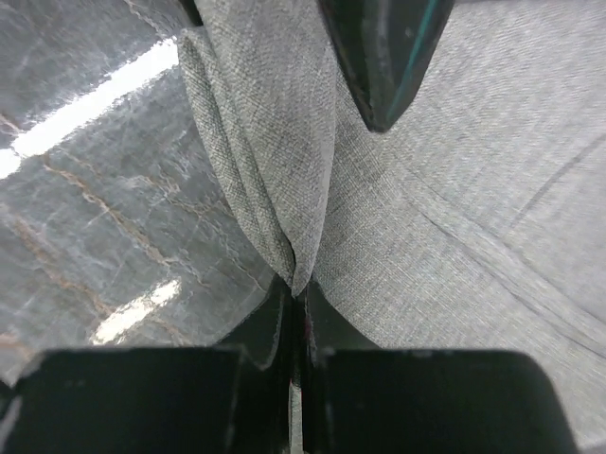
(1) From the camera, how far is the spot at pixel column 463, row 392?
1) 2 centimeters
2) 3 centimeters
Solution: 2)
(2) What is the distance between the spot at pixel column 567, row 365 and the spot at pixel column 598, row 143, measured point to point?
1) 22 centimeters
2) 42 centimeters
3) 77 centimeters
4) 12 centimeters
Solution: 4)
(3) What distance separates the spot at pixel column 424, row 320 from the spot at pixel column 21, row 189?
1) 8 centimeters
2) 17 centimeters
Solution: 2)
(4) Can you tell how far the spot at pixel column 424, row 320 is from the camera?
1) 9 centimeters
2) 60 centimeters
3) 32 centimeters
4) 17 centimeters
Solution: 4)
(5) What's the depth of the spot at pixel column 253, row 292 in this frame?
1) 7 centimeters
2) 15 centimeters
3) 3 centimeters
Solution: 2)
